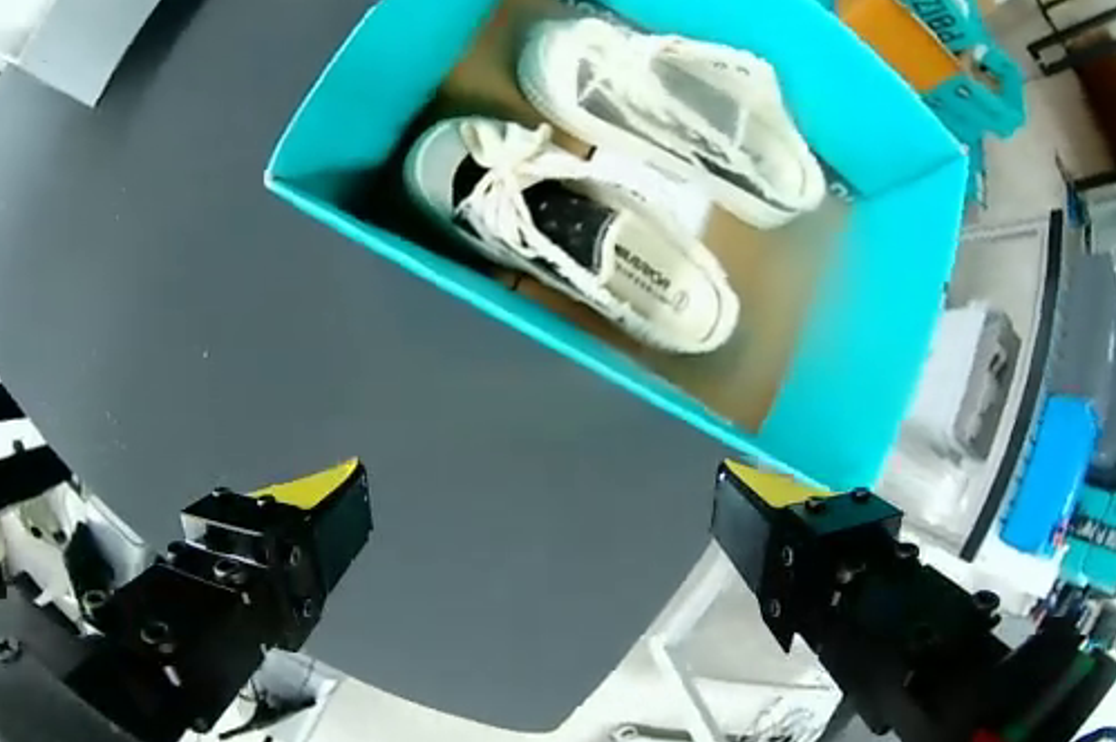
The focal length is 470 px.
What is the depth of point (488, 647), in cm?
36.3
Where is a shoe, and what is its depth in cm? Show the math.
Position in the image: (526, 202)
Edge pixels: (542, 280), (616, 182)
Size in pixels = √((616 - 542)² + (280 - 182)²) = 123 px
Actual size ≈ 7.7 cm
Depth = focal length × actual size / size in pixels = 470 × 7.7 / 123 = 29.4 cm
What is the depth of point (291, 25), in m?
0.340
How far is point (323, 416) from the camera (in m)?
0.346
